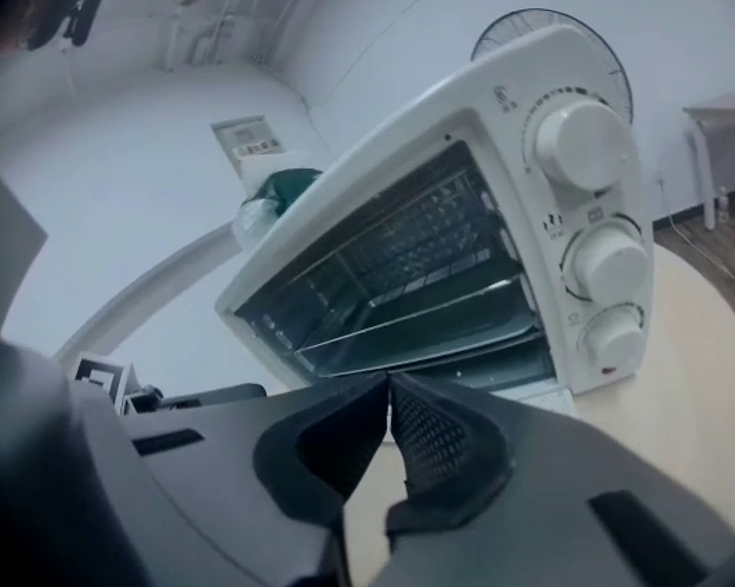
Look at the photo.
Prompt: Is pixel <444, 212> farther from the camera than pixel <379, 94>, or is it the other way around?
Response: pixel <379, 94>

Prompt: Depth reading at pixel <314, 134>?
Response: 153 centimeters

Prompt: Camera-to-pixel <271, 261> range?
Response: 17 centimeters

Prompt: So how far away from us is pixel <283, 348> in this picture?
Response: 30 centimeters

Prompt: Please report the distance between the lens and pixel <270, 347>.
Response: 29 centimeters

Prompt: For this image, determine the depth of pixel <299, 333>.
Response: 33 centimeters

